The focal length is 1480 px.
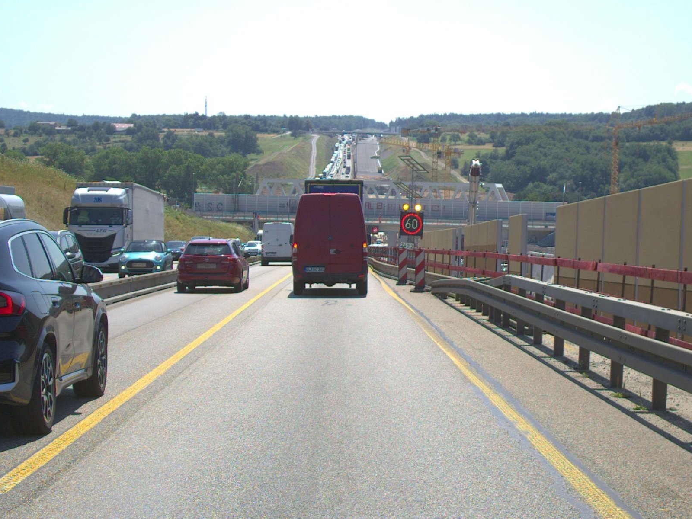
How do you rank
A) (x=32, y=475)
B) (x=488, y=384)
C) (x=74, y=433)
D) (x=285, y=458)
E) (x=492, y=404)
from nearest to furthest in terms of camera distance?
(x=32, y=475), (x=285, y=458), (x=74, y=433), (x=492, y=404), (x=488, y=384)

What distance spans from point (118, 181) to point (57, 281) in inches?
2246

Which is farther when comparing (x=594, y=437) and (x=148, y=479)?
(x=594, y=437)

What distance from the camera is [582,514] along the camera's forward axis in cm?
830

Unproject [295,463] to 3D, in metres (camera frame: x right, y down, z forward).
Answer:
(-0.34, 1.38, 10.06)

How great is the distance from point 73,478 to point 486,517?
2693 mm

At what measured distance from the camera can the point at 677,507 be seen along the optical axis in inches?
333

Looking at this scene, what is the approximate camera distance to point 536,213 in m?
63.5

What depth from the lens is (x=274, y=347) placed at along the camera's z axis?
20219 millimetres

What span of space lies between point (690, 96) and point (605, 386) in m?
5.14

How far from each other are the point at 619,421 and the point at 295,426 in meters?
2.75

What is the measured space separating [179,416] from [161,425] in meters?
0.67

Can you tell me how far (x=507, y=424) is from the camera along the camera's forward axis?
12.2 metres

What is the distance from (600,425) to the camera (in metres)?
12.1

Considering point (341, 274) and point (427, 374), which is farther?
point (341, 274)

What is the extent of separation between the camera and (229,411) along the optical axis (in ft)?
42.0

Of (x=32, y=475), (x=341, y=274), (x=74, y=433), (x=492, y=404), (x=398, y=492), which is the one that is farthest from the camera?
(x=341, y=274)

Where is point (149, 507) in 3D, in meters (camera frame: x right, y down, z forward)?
(-1.10, 1.38, 8.33)

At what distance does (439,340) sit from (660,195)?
1745 cm

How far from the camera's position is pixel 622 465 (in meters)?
10.0

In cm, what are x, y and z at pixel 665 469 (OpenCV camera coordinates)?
(213, 139, 988)

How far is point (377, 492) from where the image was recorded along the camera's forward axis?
8.77m
